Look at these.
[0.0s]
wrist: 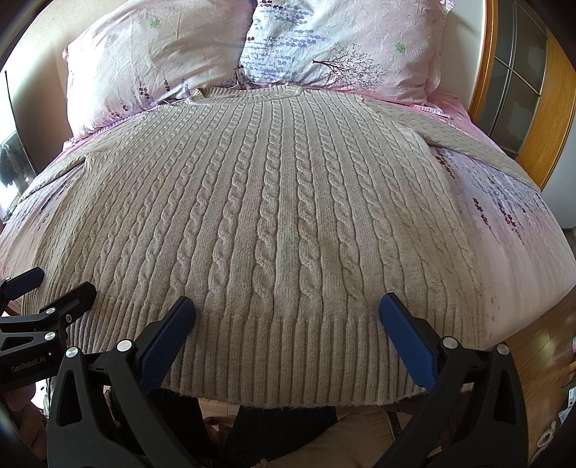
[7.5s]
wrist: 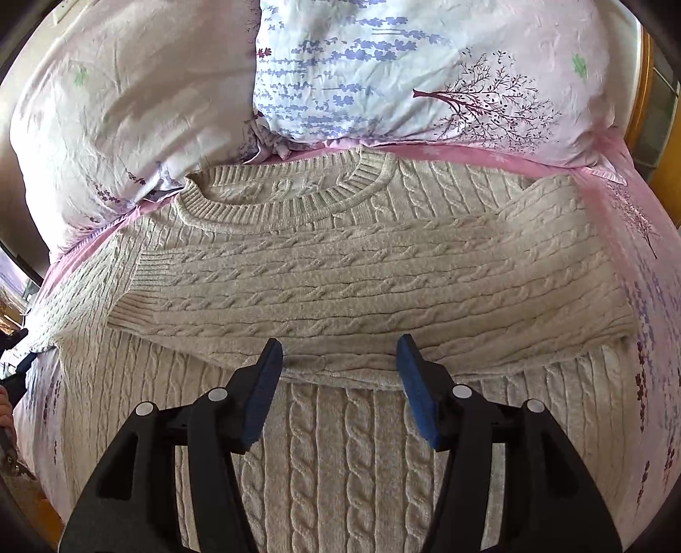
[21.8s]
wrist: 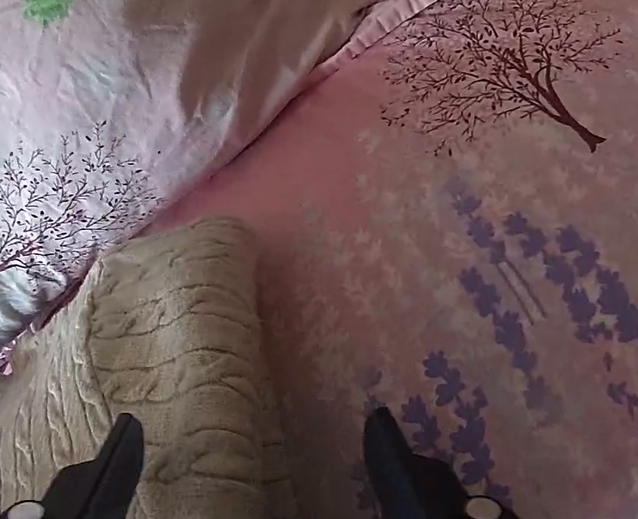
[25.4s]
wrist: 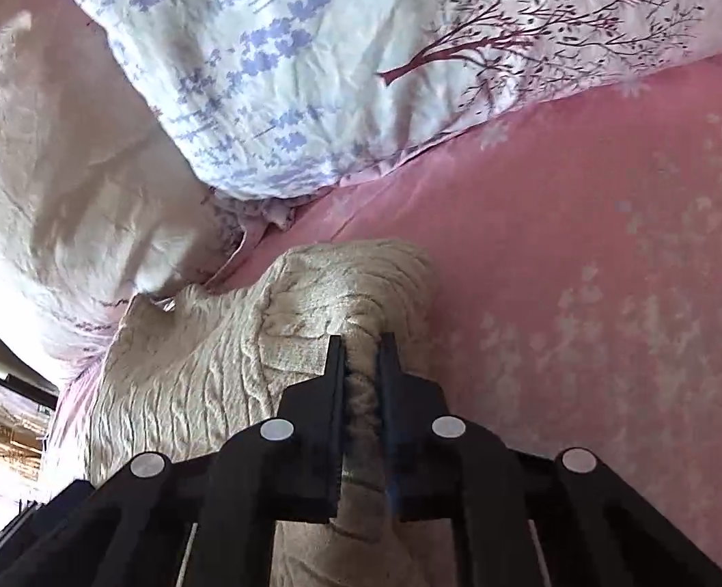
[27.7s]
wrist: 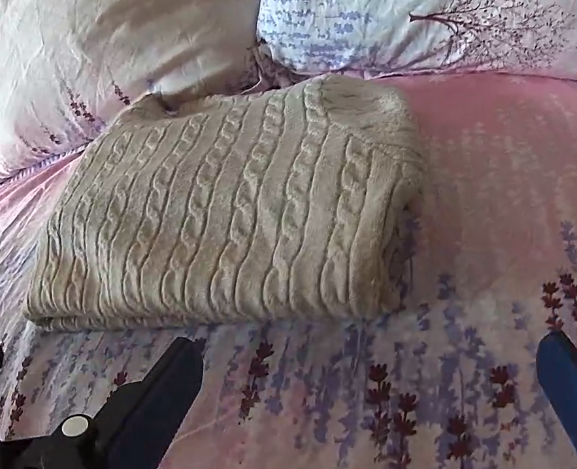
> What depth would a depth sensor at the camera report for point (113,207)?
8.8 inches
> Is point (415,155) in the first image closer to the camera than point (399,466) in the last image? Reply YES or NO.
NO
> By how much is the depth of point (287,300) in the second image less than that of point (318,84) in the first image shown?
8.1 inches
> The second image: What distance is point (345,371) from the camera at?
4.7 inches
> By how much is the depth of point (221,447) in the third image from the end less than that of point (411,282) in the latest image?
2.7 inches
